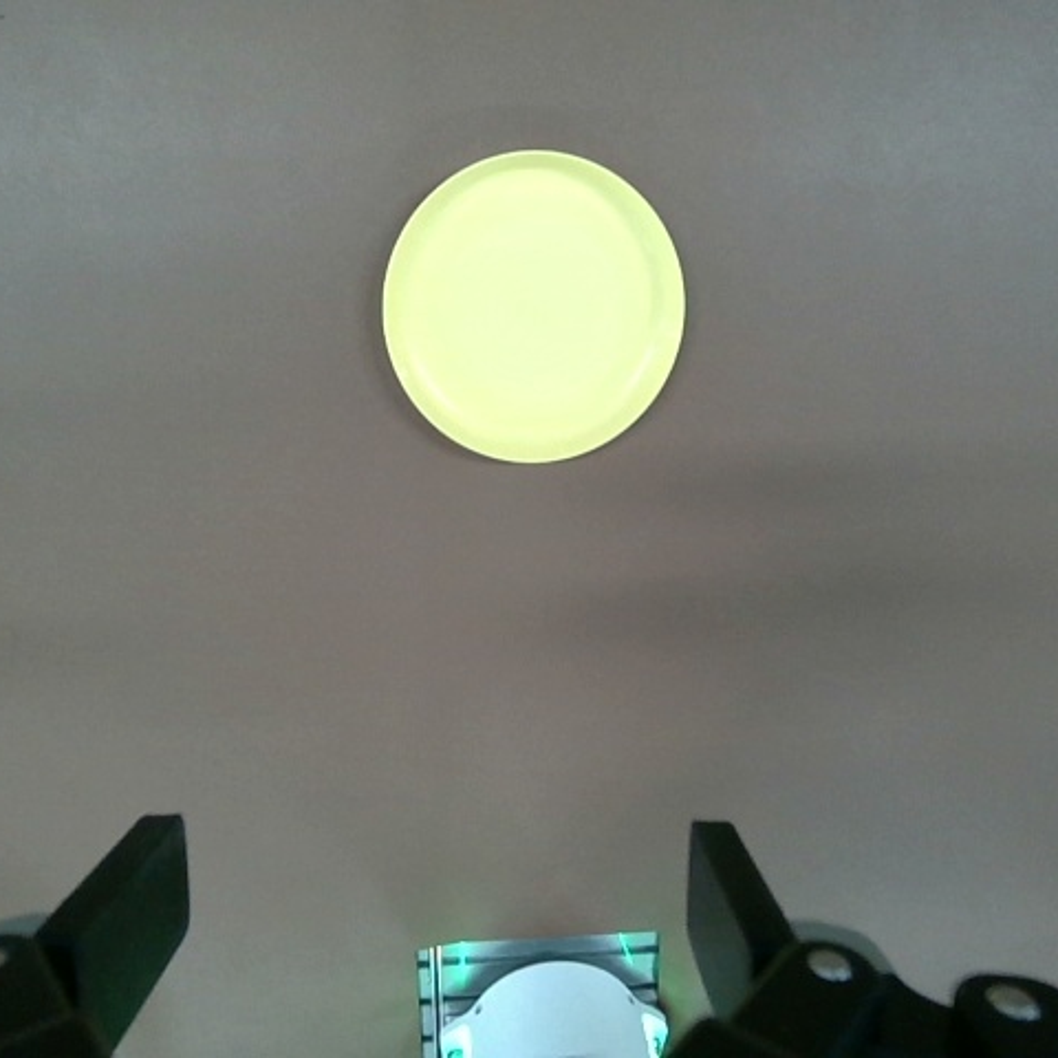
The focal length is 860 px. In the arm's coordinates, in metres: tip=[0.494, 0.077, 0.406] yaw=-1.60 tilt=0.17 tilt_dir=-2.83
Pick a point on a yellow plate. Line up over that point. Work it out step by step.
Yellow plate: pixel (534, 285)
Going straight down, the gripper lands at: (444, 457)
Error right in the image ~ 0.059 m
Error up in the image ~ 0.106 m
Image right, in the arm's axes = (cos(yaw), sin(yaw)) = (cos(-1.60), sin(-1.60)) = (-0.029, -1.000)
Image up, in the arm's axes = (-sin(yaw), cos(yaw)) = (1.000, -0.029)
Move = error right * image right + error up * image up = 0.059 * (-0.029, -1.000) + 0.106 * (1.000, -0.029) = (0.104, -0.062) m
New position = tip + move = (0.494, 0.077) + (0.104, -0.062) = (0.598, 0.015) m
Length of the move = sqrt(0.104**2 + (-0.062)**2) = 0.121 m
Already lined up (within 0.02 m)? 0.121 >= 0.02, so no
